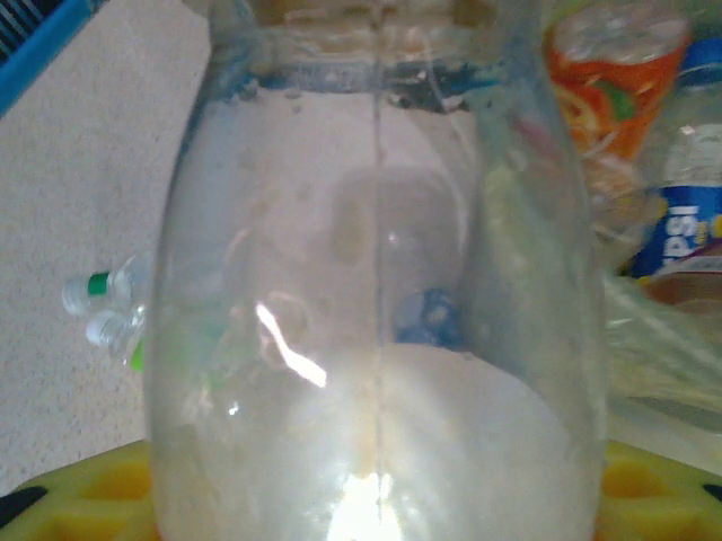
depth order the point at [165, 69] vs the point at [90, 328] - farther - the point at [165, 69]
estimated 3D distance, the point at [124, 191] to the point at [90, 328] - 7 in
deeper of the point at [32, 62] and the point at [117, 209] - the point at [32, 62]
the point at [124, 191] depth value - 20 in
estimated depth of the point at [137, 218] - 20 in
